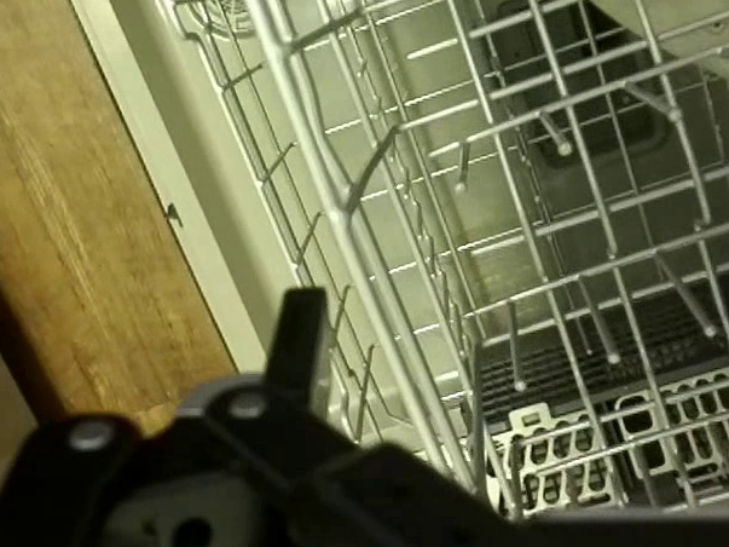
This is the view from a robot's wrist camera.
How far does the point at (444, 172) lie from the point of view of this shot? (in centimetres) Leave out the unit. 75.5
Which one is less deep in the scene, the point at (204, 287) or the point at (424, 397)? point at (424, 397)
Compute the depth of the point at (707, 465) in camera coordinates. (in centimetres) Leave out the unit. 59.1
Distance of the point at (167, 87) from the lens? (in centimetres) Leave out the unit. 74.9
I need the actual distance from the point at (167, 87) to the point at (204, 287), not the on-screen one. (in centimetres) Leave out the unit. 17.7
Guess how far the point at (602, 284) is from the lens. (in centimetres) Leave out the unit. 77.4
